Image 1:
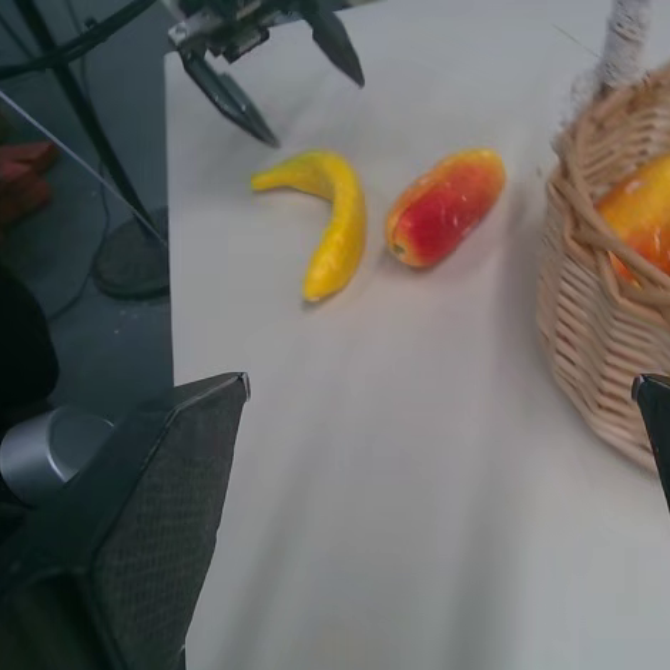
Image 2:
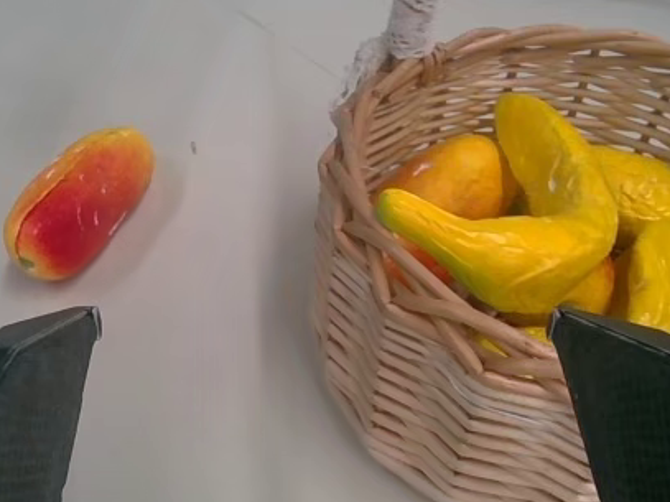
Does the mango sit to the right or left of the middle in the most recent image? Left
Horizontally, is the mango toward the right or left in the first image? Right
